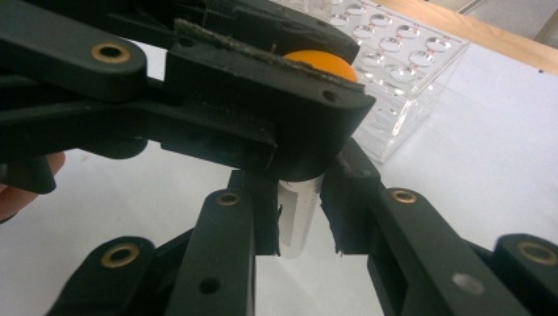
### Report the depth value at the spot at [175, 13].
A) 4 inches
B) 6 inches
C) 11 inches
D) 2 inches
A) 4 inches

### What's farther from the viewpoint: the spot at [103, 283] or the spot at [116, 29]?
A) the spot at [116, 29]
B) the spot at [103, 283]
A) the spot at [116, 29]

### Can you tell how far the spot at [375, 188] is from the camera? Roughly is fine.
3 inches.

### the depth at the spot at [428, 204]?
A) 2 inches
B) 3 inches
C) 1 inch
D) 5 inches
B) 3 inches

